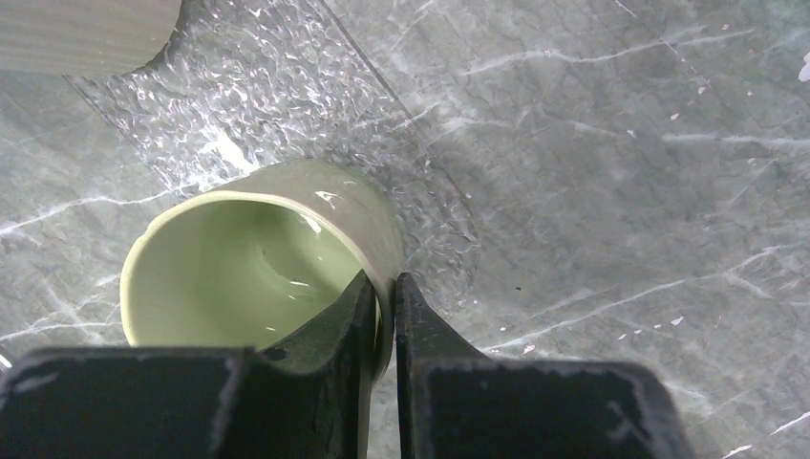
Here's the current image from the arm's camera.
Advance the TCP 6 centimeters along its approach direction: would it remain short of the pale green ceramic mug? True or false?
False

Please check if the fingers are aligned to the pale green ceramic mug within 3 centimeters. True or false?
False

